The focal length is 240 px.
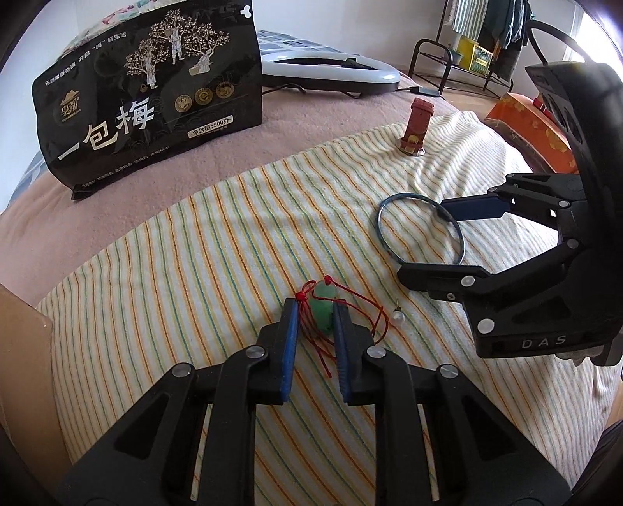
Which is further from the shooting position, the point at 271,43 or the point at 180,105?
the point at 271,43

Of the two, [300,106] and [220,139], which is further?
[300,106]

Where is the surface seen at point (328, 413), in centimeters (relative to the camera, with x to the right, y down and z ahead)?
(0.7, 7.9, 9.3)

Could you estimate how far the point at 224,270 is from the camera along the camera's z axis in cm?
12.9

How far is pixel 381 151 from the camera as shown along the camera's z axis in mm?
202

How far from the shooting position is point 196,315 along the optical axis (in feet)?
0.37

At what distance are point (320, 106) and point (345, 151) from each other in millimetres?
104

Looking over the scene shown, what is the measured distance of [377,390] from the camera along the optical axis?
0.06m

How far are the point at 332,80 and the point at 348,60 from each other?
0.17 metres

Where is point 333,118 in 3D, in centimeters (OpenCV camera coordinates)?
(2.3, -13.9, 23.8)

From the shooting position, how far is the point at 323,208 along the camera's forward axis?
0.16 meters

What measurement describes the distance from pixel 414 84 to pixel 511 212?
15.29 inches

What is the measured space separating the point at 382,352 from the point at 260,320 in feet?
0.22

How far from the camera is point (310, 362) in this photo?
107mm

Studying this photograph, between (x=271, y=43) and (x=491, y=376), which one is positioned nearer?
(x=491, y=376)

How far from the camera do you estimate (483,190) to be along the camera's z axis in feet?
0.62

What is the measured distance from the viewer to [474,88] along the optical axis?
1.67m

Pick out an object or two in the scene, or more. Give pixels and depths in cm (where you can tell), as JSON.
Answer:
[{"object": "striped towel", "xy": [194, 272], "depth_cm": 12.7}, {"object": "pearl earring", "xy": [397, 318], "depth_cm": 12.0}, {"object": "green jade pendant", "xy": [322, 312], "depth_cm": 11.6}, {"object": "bangle", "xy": [421, 230]}]
